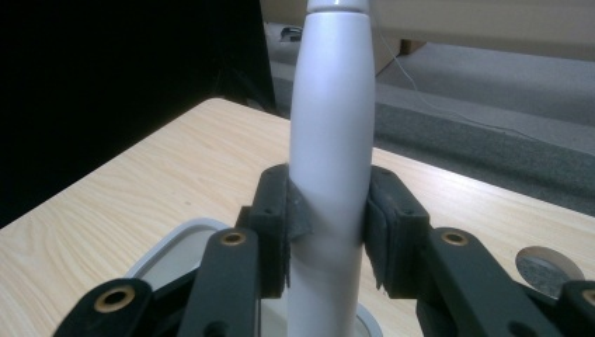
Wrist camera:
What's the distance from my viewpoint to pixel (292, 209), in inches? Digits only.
3.4

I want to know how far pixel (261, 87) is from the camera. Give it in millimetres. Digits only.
1422

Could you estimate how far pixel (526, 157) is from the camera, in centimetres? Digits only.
126.3

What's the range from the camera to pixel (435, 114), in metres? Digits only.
1.522

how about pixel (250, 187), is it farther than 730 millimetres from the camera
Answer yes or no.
no

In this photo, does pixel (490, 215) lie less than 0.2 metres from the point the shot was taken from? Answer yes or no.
no

